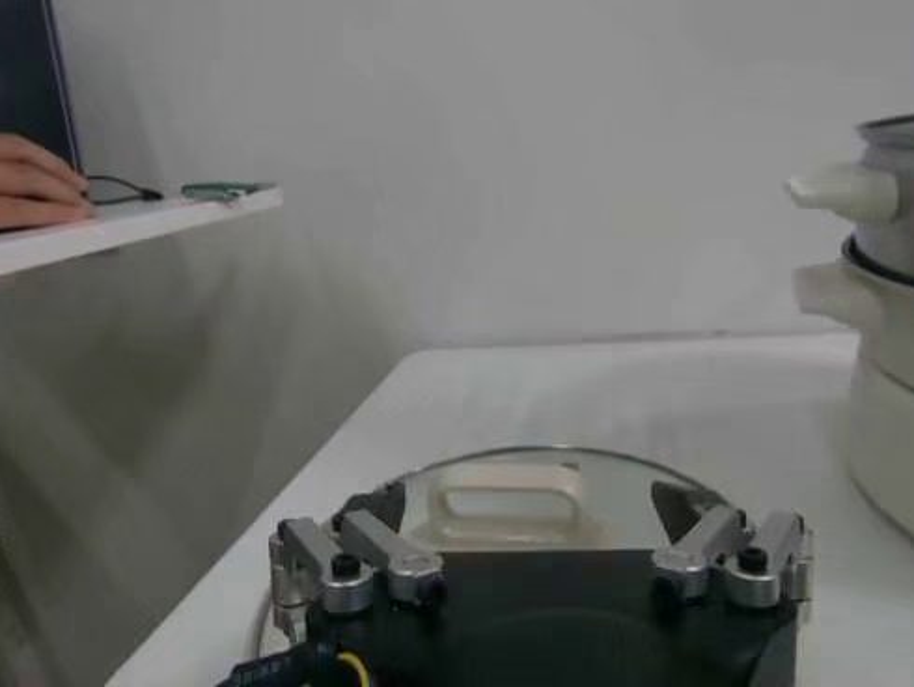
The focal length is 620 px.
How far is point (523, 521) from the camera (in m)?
0.34
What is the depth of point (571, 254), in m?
0.68
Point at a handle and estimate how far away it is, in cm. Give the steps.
Pixel: (851, 189)
Endpoints: (797, 176), (898, 204)
Size in pixels = sqrt((898 - 797)^2 + (204 - 176)^2) = 105 px
Actual size: about 5.2 cm
Depth = focal length * actual size / size in pixels = 620 * 5.2 / 105 = 30.7 cm
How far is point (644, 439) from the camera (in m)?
0.48
